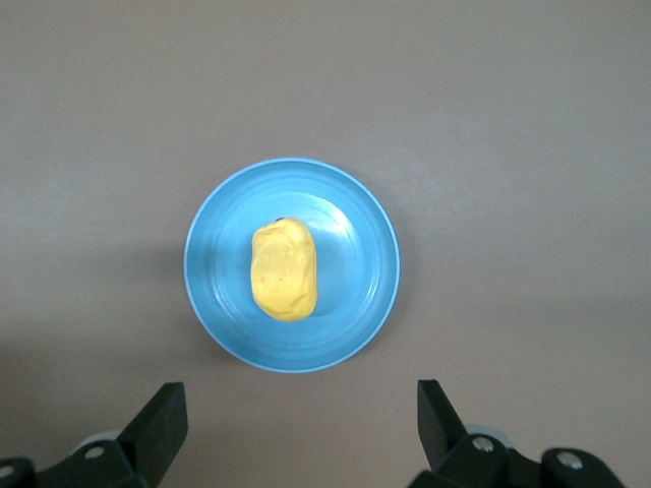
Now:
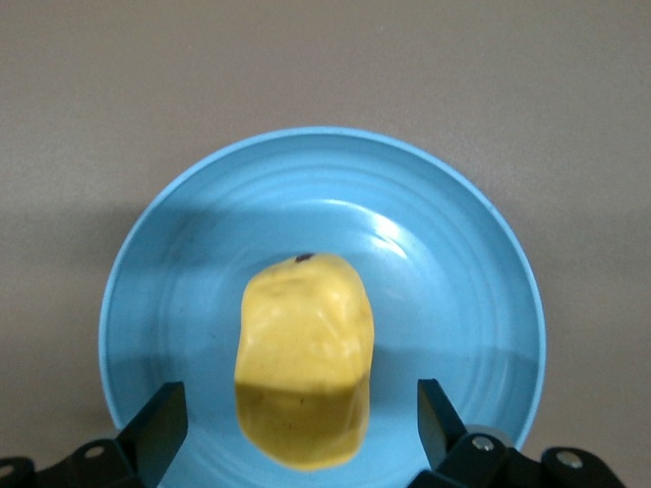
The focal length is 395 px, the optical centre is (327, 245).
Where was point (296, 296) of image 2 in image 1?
[276, 234]
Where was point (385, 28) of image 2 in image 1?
[315, 106]
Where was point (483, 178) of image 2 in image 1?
[370, 176]
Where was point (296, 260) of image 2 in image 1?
[276, 220]
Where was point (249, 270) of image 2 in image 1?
[255, 230]
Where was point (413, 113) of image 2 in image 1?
[332, 146]
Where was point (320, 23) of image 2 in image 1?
[283, 105]
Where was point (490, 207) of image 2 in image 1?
[366, 190]
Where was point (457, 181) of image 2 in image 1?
[350, 179]
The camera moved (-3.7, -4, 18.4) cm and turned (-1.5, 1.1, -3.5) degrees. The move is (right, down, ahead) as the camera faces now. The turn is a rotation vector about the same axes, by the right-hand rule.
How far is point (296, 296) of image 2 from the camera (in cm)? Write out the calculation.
In image 1: (276, 234)
Lens distortion: small
With the camera's turn undone = (276, 234) rotated by (1.5, -1.1, 3.5) degrees = (269, 220)
Disparity in y = 220 - 296 = -76 px
Pixels from centre = 220 - 245 = -25 px
Depth = (focal length · move down - pixels from centre · move ahead) / disparity = (395 · (-4) - (-25) · 18.4) / (-76) = (-1580 - (-460)) / (-76) = -1120 / (-76) = 14.7 cm
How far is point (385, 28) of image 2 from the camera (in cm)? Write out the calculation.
In image 1: (315, 106)
Lens distortion: small
With the camera's turn undone = (315, 106) rotated by (1.5, -1.1, 3.5) degrees = (316, 93)
Disparity in x = 316 - 385 = -69 px
Pixels from centre = 316 - 327 = -11 px
Depth = (focal length · move right - pixels from centre · move ahead) / disparity = (395 · (-3.7) - (-11) · 18.4) / (-69) = (-1461.5 - (-202.4)) / (-69) = -1259.1 / (-69) = 18.2 cm
